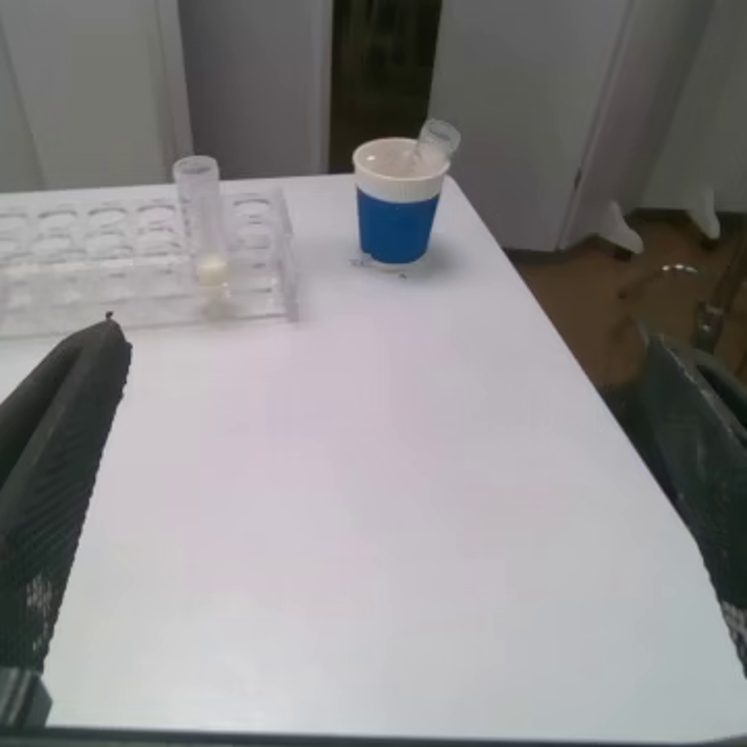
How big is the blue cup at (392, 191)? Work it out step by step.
Physical span ~ 10.1 cm
Opposite edges: (374, 259), (407, 139)
Span in the image = sqrt((407 - 374)**2 + (259 - 139)**2) = 124 px
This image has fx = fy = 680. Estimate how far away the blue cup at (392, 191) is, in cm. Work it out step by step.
Distance from the camera = focal length * physical span / span in the image = 680 * 10.1 / 124 = 55.4 cm
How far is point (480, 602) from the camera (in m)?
0.350
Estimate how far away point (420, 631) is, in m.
0.338
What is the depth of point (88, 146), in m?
1.232
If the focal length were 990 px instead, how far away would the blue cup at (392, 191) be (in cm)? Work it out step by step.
Distance from the camera = focal length * physical span / span in the image = 990 * 10.1 / 124 = 80.6 cm
